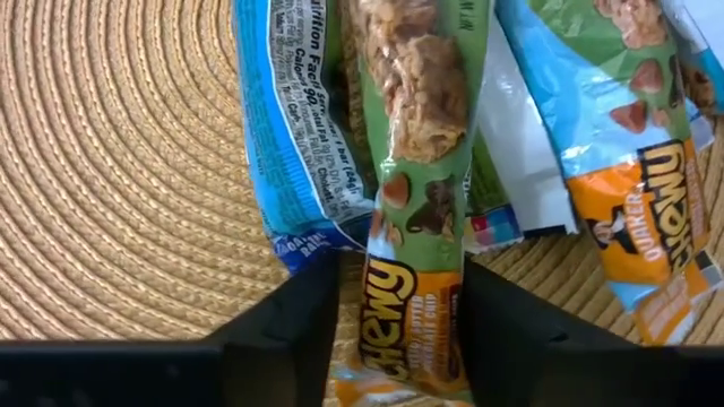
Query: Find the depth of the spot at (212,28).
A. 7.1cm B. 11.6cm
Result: B
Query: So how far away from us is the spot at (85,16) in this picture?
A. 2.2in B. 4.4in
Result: B
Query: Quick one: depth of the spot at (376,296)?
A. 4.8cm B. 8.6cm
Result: B
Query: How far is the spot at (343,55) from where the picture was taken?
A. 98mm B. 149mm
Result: A
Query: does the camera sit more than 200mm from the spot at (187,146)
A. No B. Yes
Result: A
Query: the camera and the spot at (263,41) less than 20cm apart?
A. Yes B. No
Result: A
